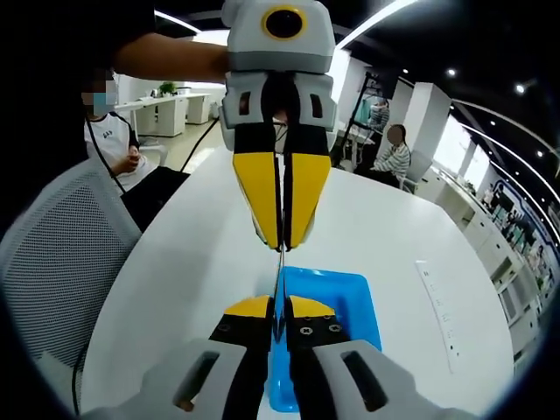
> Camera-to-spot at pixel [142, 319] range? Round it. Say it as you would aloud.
fifteen centimetres
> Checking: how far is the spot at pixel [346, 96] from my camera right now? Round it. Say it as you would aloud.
three hundred thirty-eight centimetres
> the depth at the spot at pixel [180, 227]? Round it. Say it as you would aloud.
twenty-nine centimetres
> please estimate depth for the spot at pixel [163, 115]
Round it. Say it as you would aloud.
two hundred forty-six centimetres
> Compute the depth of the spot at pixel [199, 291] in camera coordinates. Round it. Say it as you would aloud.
twenty-one centimetres
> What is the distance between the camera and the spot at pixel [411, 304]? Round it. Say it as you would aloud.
twenty-five centimetres
